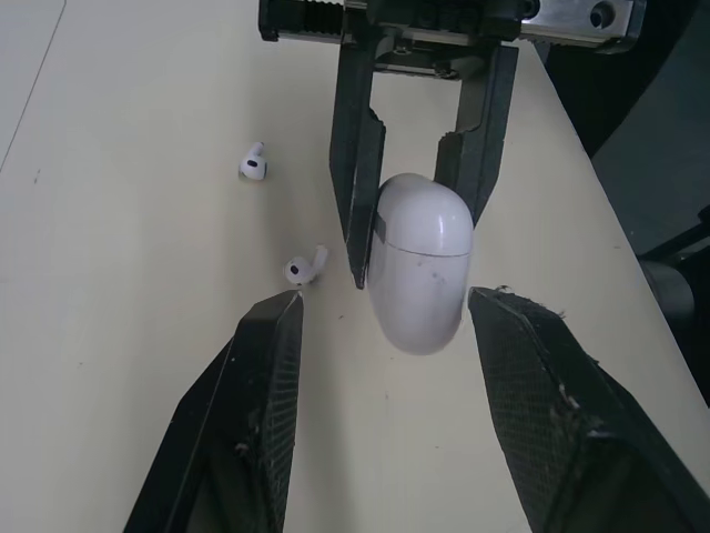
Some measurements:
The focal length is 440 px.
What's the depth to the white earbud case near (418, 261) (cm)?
Maybe 9 centimeters.
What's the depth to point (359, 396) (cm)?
Maybe 20 centimeters.
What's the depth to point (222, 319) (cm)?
Maybe 21 centimeters.
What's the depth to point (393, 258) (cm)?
Maybe 10 centimeters.
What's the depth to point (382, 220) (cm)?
Maybe 11 centimeters.
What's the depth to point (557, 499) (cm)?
Maybe 6 centimeters.
